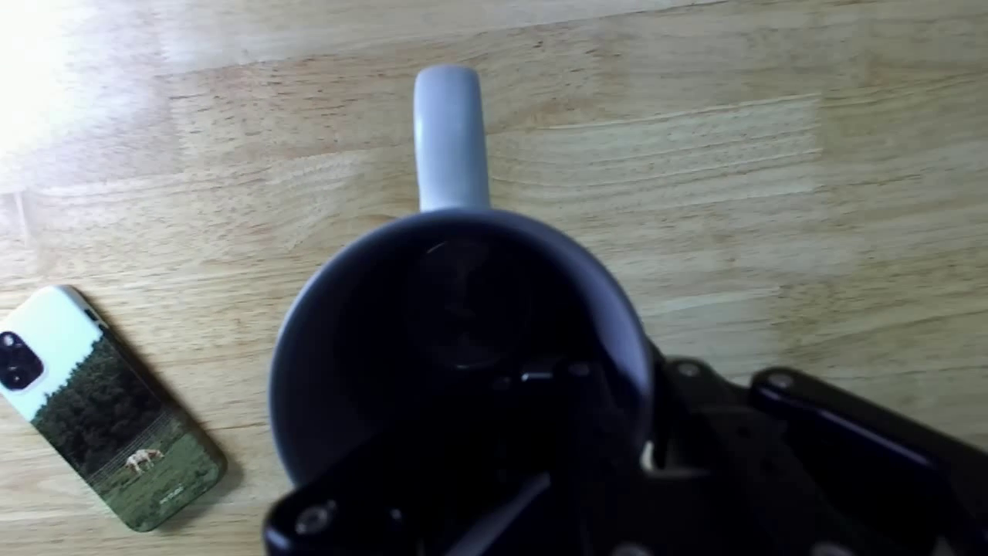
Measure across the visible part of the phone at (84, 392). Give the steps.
True span ≈ 14.9 cm
Opposite edges: (12, 312), (185, 505)
Apparent span = √((185 - 12)² + (505 - 312)²) = 259 px
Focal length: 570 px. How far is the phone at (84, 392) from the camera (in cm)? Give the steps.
Distance from the camera = focal length · true span / apparent span = 570 · 14.9 / 259 = 32.8 cm
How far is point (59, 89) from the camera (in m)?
0.307
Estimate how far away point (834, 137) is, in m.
0.302
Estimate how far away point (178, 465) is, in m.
0.339
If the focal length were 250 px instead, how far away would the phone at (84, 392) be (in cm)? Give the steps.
Distance from the camera = focal length · true span / apparent span = 250 · 14.9 / 259 = 14.4 cm
